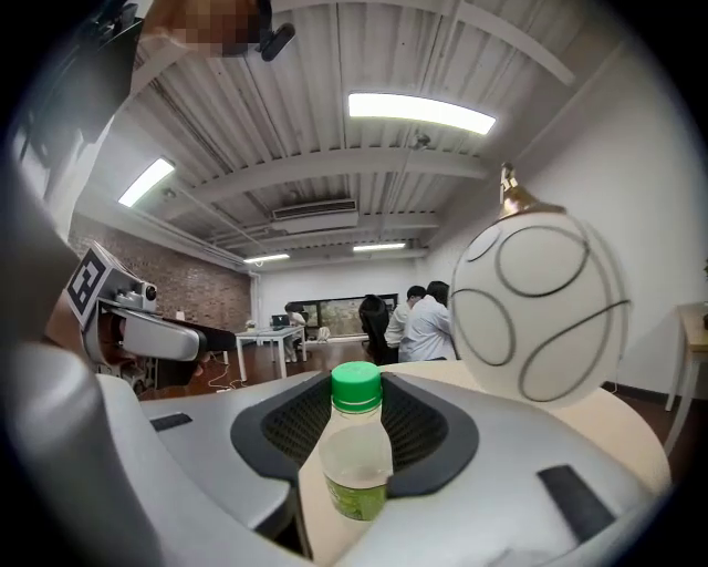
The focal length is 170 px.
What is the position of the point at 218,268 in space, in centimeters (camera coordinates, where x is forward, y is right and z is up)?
(373.0, -368.3, 51.0)

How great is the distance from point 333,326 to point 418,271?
122.40 inches

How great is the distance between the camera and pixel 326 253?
4843 mm

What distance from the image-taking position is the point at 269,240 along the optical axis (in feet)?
11.371

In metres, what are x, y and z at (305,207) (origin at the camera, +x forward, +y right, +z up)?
(2.588, -0.843, 1.340)

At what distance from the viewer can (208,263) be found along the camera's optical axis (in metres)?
3.384

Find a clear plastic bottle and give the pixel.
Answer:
(356,464)

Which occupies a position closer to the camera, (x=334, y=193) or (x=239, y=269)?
(x=334, y=193)

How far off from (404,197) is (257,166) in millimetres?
2513

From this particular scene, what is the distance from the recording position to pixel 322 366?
122.16 inches

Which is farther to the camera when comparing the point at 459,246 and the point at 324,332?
the point at 324,332

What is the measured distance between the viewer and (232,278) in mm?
4255

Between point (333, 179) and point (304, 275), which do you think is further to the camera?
point (304, 275)

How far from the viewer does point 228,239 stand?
3265mm

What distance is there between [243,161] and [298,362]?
3664 mm

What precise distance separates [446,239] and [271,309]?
17.309 ft

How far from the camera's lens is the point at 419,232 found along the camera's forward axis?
14.567 feet

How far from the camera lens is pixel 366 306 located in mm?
1311
